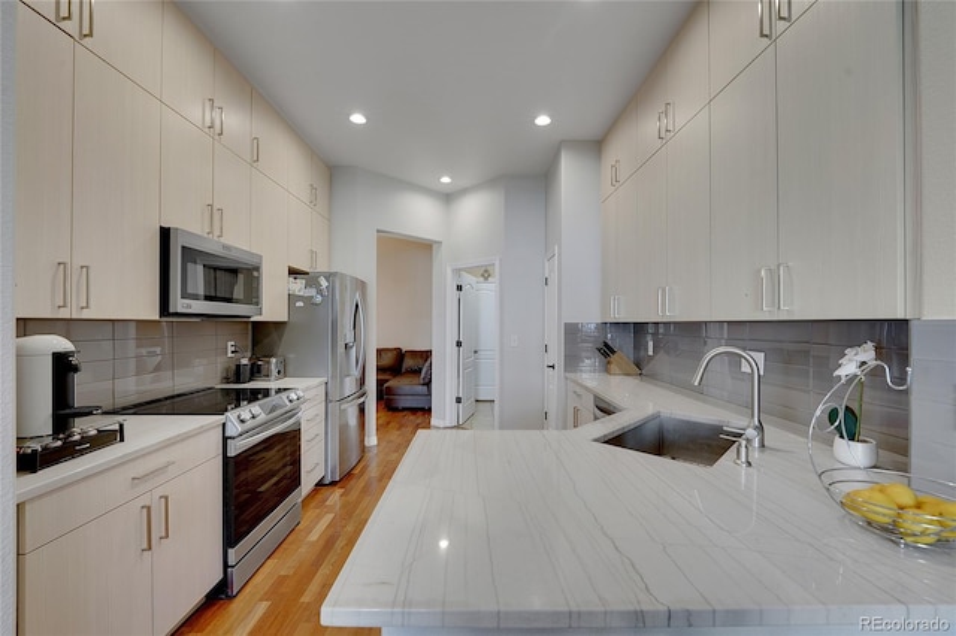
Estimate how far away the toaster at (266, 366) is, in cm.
301.8
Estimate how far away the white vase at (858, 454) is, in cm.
115.4
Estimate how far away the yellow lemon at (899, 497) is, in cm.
77.4
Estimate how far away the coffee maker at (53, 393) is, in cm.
131.2
